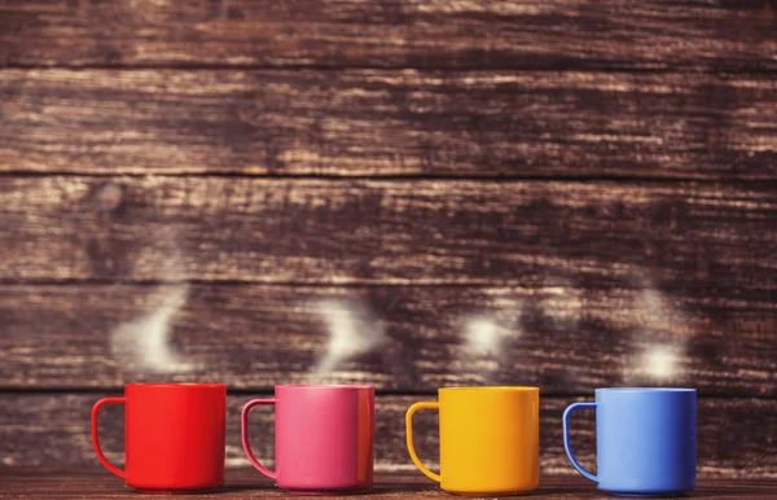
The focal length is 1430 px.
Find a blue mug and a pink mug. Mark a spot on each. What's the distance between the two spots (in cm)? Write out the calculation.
Blue mug: at (641, 441), depth ≈ 117.3 cm
Pink mug: at (320, 437), depth ≈ 119.0 cm
Difference across the image ≈ 26.5 cm
Depth difference = 119.0 − 117.3 = 1.7 cm
Total distance = √(difference across the image² + depth difference²) = √(26.5² + 1.7²) = 26.6 cm
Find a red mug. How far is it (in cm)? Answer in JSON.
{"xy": [170, 435], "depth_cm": 120.5}
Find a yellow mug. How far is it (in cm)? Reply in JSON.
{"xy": [484, 439], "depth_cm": 117.7}
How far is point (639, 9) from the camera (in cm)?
146.3
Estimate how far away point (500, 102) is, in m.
1.456
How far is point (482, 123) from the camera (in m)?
1.454
